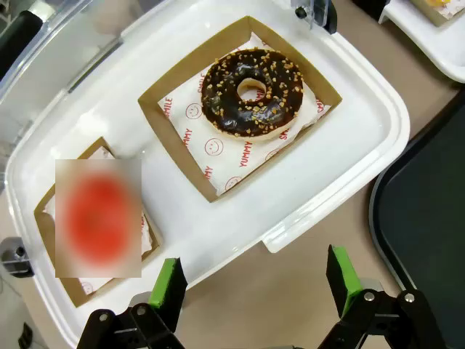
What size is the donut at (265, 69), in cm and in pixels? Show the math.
Physical size: about 8.8 cm
Edge pixels: (201, 94), (302, 94)
Size in the image = 302 - 201 = 101 px
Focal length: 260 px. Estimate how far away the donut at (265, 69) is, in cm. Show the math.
Depth = focal length * physical size / size in the image = 260 * 8.8 / 101 = 22.7 cm
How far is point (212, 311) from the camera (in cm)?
23.5
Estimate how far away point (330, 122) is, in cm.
23.0
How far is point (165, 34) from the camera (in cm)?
28.3
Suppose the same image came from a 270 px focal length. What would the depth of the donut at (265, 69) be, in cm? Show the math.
Depth = focal length * physical size / size in the image = 270 * 8.8 / 101 = 23.5 cm
